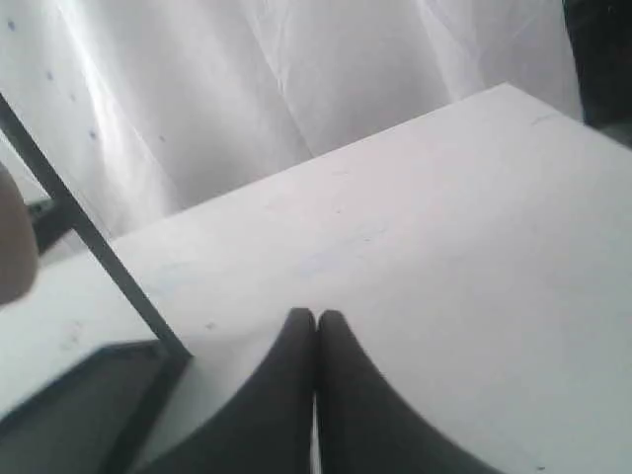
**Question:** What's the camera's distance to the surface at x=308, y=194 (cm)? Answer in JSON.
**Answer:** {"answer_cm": 64.9}

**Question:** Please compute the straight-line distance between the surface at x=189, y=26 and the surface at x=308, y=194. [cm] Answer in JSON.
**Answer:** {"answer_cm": 31.9}

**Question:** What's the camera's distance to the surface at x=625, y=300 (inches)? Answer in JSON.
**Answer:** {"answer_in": 12.5}

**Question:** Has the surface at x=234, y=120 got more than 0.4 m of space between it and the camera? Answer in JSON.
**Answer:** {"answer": true}

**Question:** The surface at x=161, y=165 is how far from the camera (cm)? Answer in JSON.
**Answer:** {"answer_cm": 83.3}

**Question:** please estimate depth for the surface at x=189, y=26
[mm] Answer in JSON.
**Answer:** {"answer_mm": 728}

